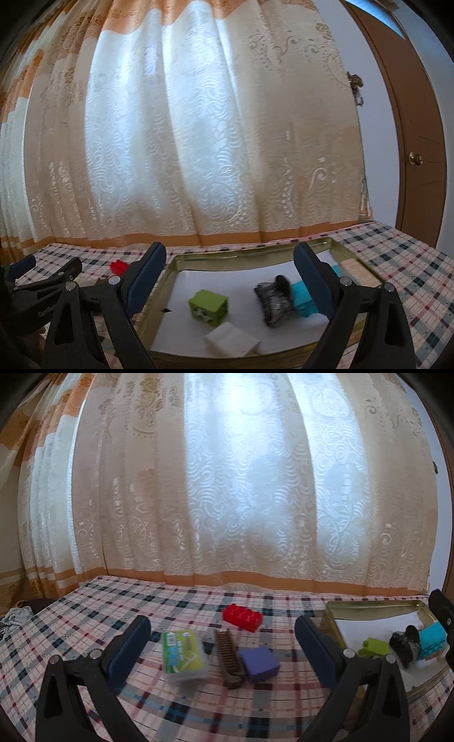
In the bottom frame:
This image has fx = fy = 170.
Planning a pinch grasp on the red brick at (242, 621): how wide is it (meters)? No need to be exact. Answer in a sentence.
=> Measured across, the red brick at (242, 621) comes to 0.04 meters.
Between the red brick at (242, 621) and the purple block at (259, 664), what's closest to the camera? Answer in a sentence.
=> Comparing the red brick at (242, 621) with the purple block at (259, 664), the nearer to the camera is the purple block.
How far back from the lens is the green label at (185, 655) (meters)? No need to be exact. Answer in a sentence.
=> From the viewpoint of this photo, the green label at (185, 655) is 0.18 meters away.
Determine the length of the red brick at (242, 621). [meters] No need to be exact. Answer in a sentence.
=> In real life, the red brick at (242, 621) is about 0.07 meters long.
